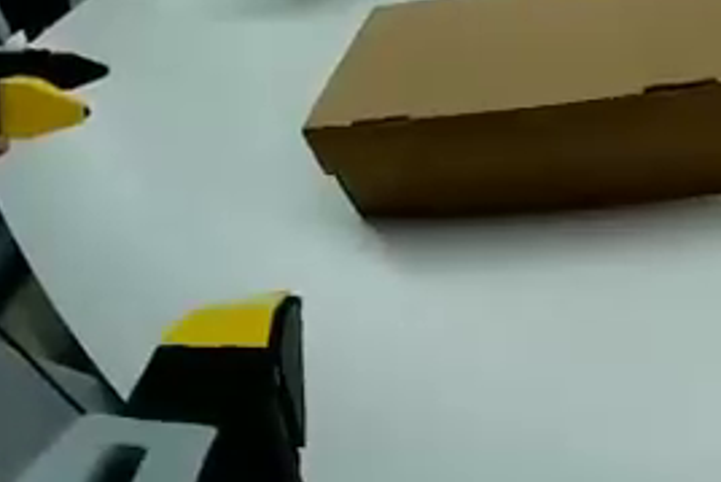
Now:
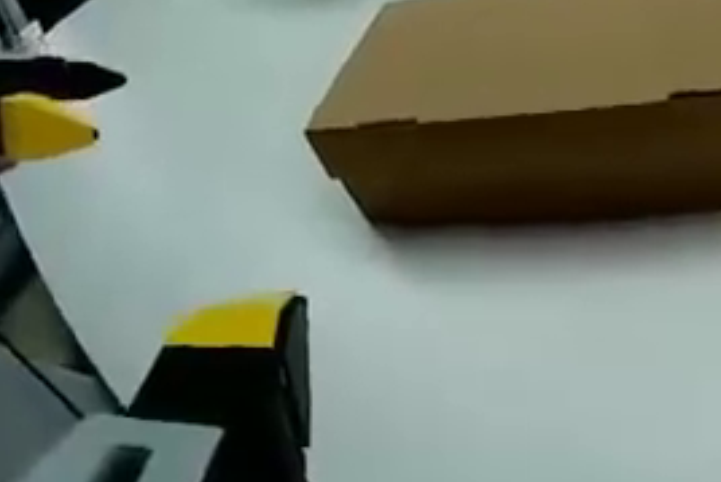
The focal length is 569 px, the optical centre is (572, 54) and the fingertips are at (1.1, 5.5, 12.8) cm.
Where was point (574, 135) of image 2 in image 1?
[556, 129]
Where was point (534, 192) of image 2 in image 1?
[519, 184]
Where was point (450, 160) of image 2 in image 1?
[440, 154]
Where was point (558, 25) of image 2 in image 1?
[540, 27]
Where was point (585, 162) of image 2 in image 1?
[567, 154]
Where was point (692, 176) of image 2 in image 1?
[668, 166]
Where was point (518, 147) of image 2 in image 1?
[504, 140]
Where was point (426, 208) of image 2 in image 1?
[417, 201]
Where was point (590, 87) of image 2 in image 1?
[571, 83]
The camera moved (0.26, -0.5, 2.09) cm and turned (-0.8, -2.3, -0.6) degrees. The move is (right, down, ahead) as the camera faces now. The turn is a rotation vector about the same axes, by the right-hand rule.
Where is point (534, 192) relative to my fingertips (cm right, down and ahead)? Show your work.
Match in image 1: (519, 184)
Lens distortion: small
Corrected for the turn = (519, 184) rotated by (0.8, 2.3, 0.6) degrees = (541, 175)
Shift in y = 175 - 192 = -17 px
Pixels from centre = 175 - 54 = 121 px
Depth = (focal length · move down - pixels from centre · move ahead) / shift = (569 · (-0.5) - 121 · 2.09) / (-17) = (-284.5 - 252.89) / (-17) = -537.39 / (-17) = 31.6 cm
Right of the camera ≈ -2.2 cm
Down from the camera ≈ 7.8 cm
Offset = (right, down, depth) - fingertips = (-2.2, 7.8, 31.6) - (1.1, 5.5, 12.8) = (-3.3, 2.3, 18.8) cm
Would closing now pinch that exact spot? no
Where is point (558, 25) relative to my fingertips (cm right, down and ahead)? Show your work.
Match in image 1: (540, 27)
Lens distortion: small
Corrected for the turn = (540, 27) rotated by (0.8, 2.3, 0.6) degrees = (563, 19)
Shift in y = 19 - 25 = -6 px, too small to triangulate
Depth ≈ 34.9 cm
Right of the camera = (x - centre x) · depth / focal length = (558 - 572) · 34.9 / 569 = -0.9 cm
Down from the camera = (y - centre y) · depth / focal length = (25 - 54) · 34.9 / 569 = -1.8 cm
Offset = (right, down, depth) - fingertips = (-0.9, -1.8, 34.9) - (1.1, 5.5, 12.8) = (-2.0, -7.3, 22.1) cm
Would closing now pinch that exact spot? no
